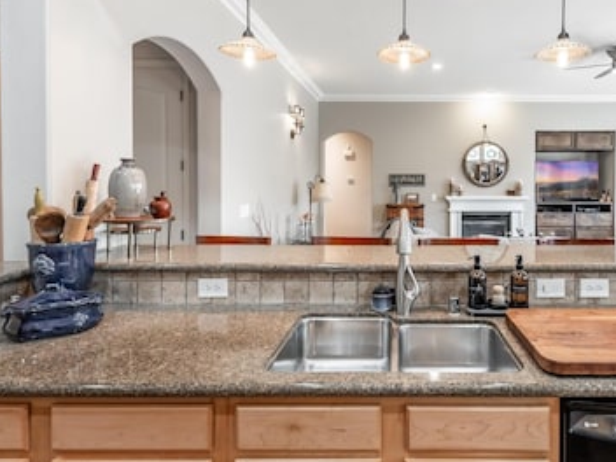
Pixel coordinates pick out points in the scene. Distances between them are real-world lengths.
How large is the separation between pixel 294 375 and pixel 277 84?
4.26 metres

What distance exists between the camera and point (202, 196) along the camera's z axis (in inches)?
145

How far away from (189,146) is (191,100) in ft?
1.25

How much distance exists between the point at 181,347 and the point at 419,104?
647 cm

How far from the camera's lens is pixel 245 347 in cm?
149

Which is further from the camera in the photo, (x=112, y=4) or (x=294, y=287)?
(x=112, y=4)

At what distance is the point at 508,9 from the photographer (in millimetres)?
3354

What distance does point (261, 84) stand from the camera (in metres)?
4.49

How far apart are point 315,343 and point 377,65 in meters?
4.49

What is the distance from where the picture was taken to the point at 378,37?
4310mm

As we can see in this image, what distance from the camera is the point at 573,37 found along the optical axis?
3853 mm

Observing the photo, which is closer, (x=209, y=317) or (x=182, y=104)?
(x=209, y=317)

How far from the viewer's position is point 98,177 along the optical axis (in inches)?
89.1

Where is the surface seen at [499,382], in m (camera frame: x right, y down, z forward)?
(0.50, 0.39, 1.13)

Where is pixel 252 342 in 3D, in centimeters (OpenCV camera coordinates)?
(-15, 34, 153)

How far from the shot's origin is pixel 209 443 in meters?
1.30

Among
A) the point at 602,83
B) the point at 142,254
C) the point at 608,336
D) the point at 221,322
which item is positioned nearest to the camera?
the point at 608,336

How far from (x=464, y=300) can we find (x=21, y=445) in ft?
4.61

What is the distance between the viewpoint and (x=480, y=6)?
333 cm

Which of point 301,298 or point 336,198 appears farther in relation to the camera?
point 336,198

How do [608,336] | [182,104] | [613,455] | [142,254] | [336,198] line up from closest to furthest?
[613,455], [608,336], [142,254], [182,104], [336,198]

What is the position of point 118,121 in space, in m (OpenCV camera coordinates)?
(-0.89, -0.56, 2.41)

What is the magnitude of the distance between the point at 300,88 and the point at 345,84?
853 millimetres
